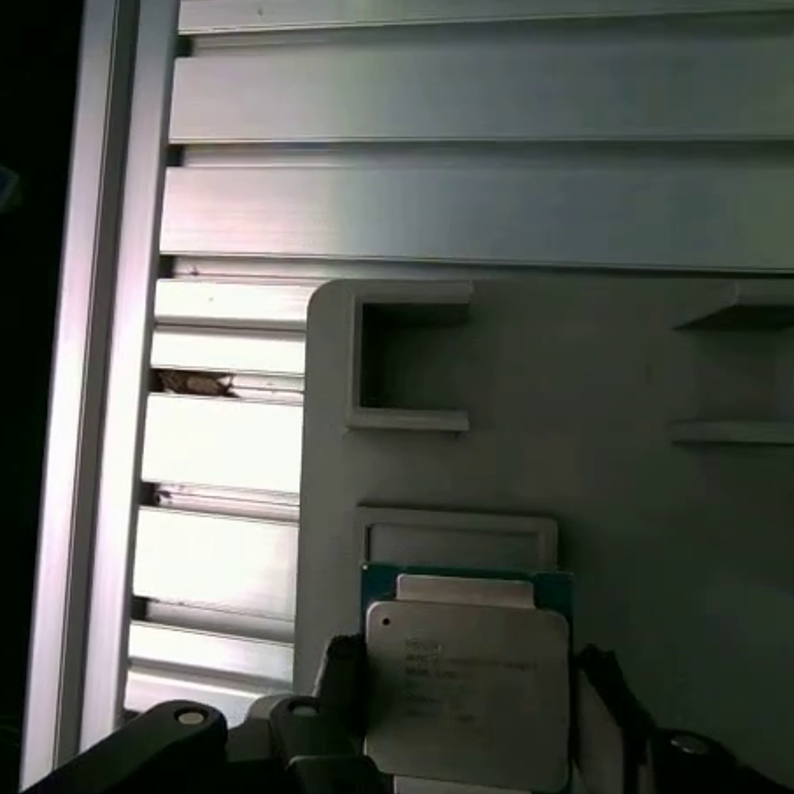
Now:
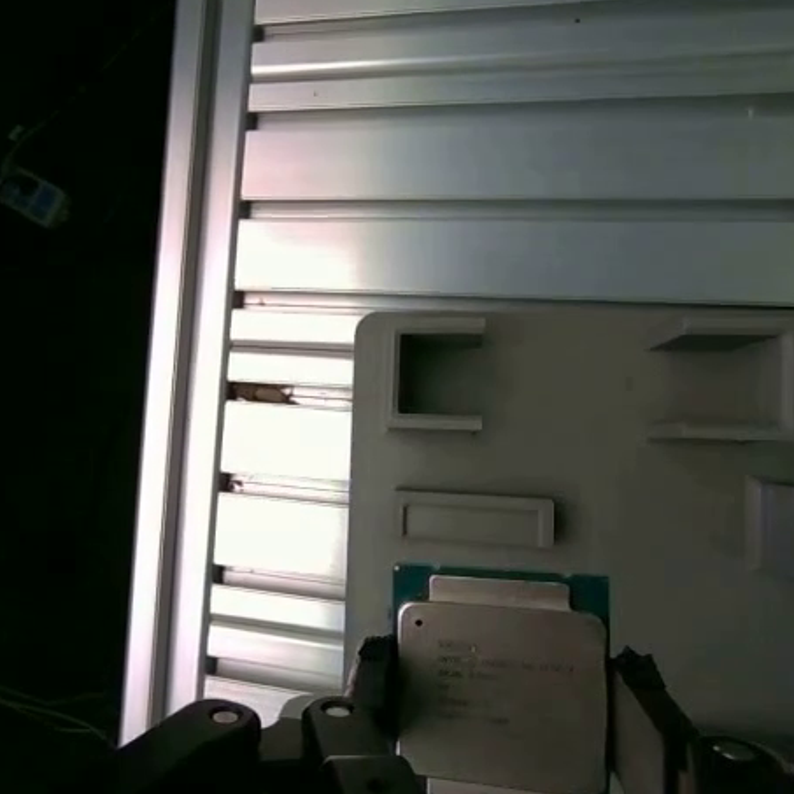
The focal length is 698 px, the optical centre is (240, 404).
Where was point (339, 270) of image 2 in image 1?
[290, 231]
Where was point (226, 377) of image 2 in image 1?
[150, 363]
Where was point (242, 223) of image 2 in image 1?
[171, 172]
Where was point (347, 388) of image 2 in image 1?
[299, 377]
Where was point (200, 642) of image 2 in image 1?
[116, 692]
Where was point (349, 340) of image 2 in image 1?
[302, 317]
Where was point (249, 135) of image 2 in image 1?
[180, 63]
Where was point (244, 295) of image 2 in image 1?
[173, 261]
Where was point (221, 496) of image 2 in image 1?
[143, 511]
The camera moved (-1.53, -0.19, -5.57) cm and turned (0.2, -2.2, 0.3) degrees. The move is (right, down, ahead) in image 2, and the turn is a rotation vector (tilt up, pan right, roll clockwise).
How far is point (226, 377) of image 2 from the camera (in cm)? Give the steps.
Match in image 1: (150, 363)
Lens distortion: small
With the camera's turn undone = (150, 363) rotated by (-0.2, 2.2, -0.3) degrees = (177, 366)
Shift in x = 177 - 226 = -49 px
Pixels from centre = 177 - 240 = -63 px
Depth = (focal length * move right - pixels from centre * move ahead) / shift = (698 * (-1.53) - (-63) * (-5.57)) / (-49) = (-1067.94 - 350.91) / (-49) = -1418.85 / (-49) = 29.0 cm
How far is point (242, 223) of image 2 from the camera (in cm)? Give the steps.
Match in image 1: (171, 172)
Lens distortion: small
With the camera's turn undone = (171, 172) rotated by (-0.2, 2.2, -0.3) degrees = (197, 176)
Shift in y = 176 - 223 = -47 px
Pixels from centre = 176 - 404 = -228 px
Depth = (focal length * move down - pixels from centre * move ahead) / shift = (698 * (-0.19) - (-228) * (-5.57)) / (-47) = (-132.62 - 1269.96) / (-47) = -1402.58 / (-47) = 29.8 cm
